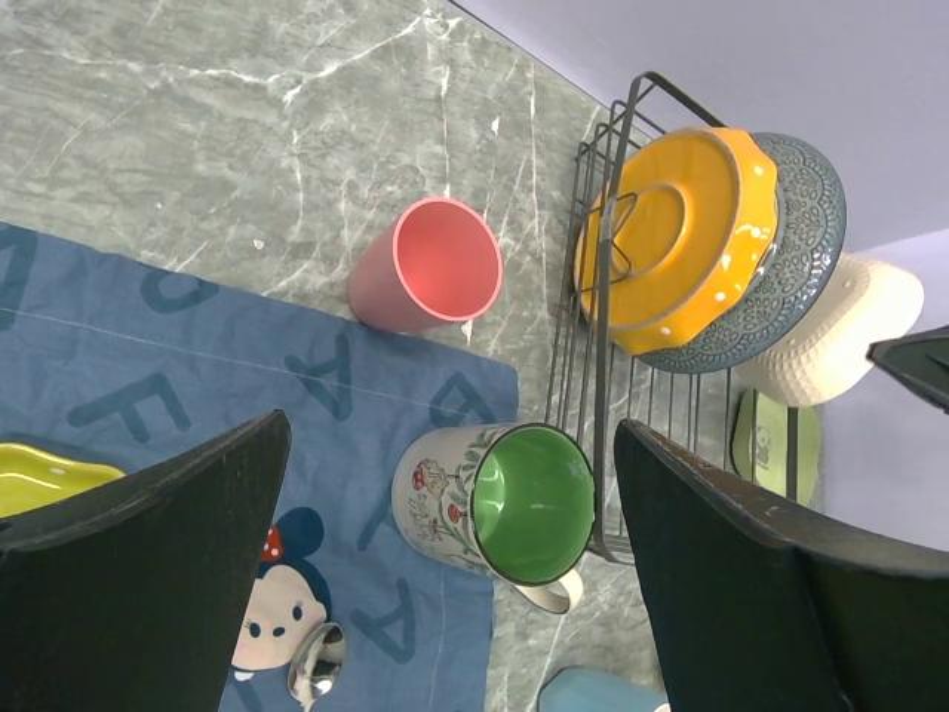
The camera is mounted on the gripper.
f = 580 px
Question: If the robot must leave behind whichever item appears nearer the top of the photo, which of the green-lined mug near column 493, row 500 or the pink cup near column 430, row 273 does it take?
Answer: The green-lined mug

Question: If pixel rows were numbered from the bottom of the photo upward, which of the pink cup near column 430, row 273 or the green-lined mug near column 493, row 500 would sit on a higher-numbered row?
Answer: The pink cup

